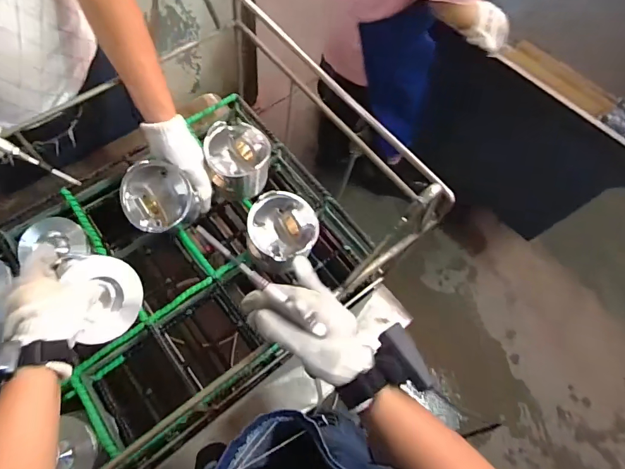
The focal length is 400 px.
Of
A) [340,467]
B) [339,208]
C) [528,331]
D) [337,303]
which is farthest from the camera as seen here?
[528,331]

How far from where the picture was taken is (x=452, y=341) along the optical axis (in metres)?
1.55

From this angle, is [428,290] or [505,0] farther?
[505,0]

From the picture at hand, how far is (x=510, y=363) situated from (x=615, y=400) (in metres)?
0.34

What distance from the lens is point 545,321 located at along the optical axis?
1.49 m

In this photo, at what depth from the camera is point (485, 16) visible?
3.051ft

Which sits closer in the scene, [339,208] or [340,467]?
[340,467]

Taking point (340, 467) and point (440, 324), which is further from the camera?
point (440, 324)

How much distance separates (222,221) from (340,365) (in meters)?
0.49

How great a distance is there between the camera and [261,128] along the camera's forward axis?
32.52 inches

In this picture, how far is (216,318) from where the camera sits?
83.8cm

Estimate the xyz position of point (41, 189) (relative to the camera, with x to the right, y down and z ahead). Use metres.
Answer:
(-0.597, -0.100, 0.826)

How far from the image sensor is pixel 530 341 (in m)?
1.47

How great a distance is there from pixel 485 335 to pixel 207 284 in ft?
3.95

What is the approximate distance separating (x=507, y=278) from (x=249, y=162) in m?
1.19

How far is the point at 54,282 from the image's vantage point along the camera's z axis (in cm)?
44.5

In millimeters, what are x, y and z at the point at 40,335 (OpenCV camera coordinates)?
(-287, 107, 396)

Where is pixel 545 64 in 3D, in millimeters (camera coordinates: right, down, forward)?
(1032, -757, 1856)

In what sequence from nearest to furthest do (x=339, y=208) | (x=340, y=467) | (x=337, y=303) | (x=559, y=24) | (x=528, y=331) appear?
(x=340, y=467)
(x=337, y=303)
(x=339, y=208)
(x=528, y=331)
(x=559, y=24)

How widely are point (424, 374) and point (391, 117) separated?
1.03m

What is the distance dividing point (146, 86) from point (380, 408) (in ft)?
1.82

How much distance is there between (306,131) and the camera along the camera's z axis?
173.3cm

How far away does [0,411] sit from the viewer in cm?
35.4
